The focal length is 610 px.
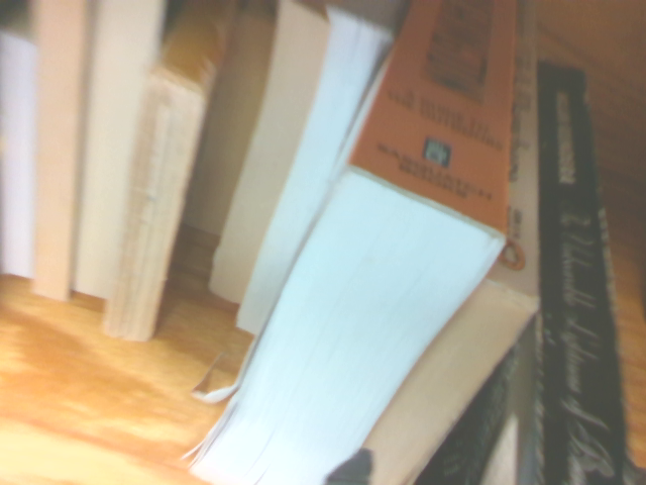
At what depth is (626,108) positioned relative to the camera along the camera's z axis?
43.9 cm

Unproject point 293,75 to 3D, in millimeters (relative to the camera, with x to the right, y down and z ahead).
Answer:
(-9, -47, 179)

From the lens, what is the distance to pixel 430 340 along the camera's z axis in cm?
13.5

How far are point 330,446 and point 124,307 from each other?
0.090 meters

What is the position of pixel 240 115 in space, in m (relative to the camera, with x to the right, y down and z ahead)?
(-0.027, -0.039, 0.201)

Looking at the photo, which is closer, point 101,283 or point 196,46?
point 196,46

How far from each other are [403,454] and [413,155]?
0.295 feet

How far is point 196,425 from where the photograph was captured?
0.706 ft

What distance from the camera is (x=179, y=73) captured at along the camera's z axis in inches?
6.05

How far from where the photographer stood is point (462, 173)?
0.405 ft

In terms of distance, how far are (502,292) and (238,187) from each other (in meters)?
0.114

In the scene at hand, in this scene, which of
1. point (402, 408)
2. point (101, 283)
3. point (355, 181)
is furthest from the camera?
point (101, 283)

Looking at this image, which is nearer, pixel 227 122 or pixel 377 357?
pixel 377 357

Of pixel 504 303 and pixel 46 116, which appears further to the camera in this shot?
pixel 46 116

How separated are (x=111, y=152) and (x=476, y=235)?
4.68 inches

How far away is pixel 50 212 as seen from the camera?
0.661 feet

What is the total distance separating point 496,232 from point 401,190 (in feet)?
0.065

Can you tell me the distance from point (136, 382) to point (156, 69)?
117 mm

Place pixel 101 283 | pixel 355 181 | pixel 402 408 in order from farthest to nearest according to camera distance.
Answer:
pixel 101 283 → pixel 402 408 → pixel 355 181

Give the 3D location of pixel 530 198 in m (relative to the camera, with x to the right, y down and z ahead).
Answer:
(0.050, -0.009, 0.151)

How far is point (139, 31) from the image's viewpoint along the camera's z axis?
15.8 cm

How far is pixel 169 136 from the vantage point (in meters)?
0.162

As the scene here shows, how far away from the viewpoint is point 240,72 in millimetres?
188
